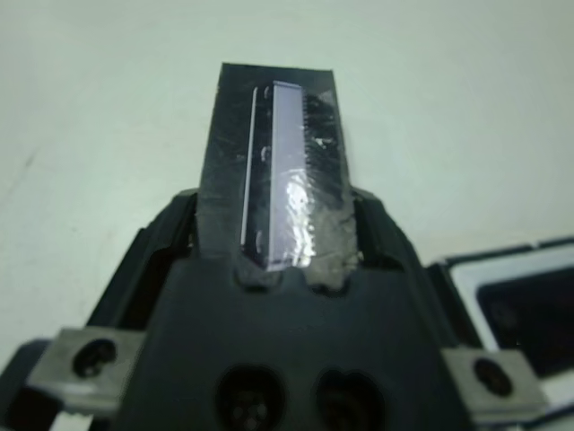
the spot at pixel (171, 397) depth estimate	38 mm.
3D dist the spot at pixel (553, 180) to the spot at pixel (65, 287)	239 mm.
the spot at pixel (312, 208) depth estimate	85 mm.
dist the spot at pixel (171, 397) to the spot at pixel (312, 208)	62 mm.
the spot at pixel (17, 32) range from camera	167 mm.
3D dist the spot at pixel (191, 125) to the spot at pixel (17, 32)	150 mm.
